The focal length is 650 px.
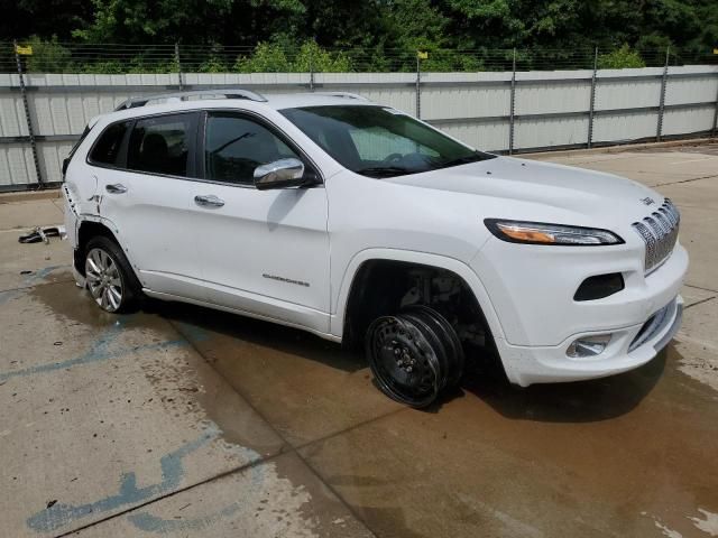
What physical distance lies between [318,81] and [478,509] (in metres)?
12.1

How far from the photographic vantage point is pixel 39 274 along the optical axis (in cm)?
658

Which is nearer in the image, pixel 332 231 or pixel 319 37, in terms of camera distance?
pixel 332 231

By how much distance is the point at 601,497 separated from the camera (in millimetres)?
2842

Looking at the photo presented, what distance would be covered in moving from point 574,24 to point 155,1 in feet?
51.7

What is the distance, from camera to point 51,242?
26.1ft

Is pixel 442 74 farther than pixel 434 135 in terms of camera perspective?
Yes

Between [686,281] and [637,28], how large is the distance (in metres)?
26.1

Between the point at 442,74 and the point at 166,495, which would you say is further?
the point at 442,74

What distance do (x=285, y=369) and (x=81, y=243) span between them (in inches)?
90.6

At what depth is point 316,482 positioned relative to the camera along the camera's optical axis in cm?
298

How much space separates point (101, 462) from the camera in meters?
3.18

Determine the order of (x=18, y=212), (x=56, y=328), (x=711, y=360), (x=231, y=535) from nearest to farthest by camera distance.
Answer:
(x=231, y=535), (x=711, y=360), (x=56, y=328), (x=18, y=212)

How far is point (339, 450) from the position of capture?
324 cm

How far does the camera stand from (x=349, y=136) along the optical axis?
4.05 m

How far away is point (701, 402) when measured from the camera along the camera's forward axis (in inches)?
143

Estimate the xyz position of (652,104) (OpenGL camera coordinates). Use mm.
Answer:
(8715, 4882, -19281)

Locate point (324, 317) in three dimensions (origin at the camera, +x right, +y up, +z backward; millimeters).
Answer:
(-197, -281, -3732)

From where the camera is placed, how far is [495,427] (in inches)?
135

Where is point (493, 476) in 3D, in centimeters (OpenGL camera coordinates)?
(62, -96, -300)

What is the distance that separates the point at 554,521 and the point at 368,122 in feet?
8.92

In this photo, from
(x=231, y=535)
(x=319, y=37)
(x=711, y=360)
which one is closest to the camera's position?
(x=231, y=535)

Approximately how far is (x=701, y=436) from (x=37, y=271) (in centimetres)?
612
